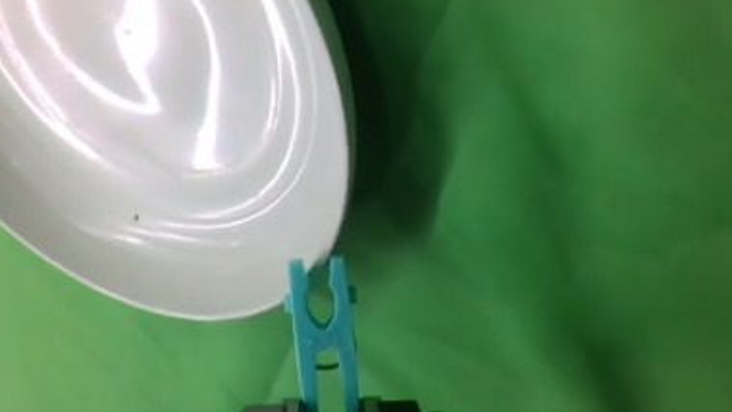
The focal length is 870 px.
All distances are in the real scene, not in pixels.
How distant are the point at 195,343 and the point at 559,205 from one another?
19.2cm

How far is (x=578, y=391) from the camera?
27.6cm

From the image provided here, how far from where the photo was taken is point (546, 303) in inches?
10.27

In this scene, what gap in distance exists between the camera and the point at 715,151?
208mm

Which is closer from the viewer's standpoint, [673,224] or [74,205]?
[673,224]

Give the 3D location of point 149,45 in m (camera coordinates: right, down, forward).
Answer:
(-0.069, -0.051, 0.273)

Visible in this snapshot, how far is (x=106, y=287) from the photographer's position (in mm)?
329

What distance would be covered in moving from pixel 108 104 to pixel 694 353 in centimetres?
20.3

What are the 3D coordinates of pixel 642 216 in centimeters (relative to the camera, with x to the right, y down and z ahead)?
(7.1, 0.3, 22.7)

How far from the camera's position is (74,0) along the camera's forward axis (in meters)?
0.277

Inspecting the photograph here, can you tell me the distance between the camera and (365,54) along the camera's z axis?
0.239m

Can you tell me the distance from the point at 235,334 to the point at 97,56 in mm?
126

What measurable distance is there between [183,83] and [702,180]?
0.513 ft

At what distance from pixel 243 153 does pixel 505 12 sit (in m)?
0.107

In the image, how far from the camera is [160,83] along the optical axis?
0.281 m

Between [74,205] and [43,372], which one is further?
[43,372]

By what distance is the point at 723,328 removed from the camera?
0.774 feet

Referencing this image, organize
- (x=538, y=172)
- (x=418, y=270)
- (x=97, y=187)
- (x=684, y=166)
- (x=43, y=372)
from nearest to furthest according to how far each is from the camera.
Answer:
(x=684, y=166) < (x=538, y=172) < (x=418, y=270) < (x=97, y=187) < (x=43, y=372)

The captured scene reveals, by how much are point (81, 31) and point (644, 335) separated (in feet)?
0.655

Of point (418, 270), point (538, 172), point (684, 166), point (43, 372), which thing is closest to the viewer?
point (684, 166)

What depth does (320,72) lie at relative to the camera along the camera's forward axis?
23.6cm

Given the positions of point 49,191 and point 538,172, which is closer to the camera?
point 538,172

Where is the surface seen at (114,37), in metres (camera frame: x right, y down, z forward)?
(-0.081, -0.055, 0.279)
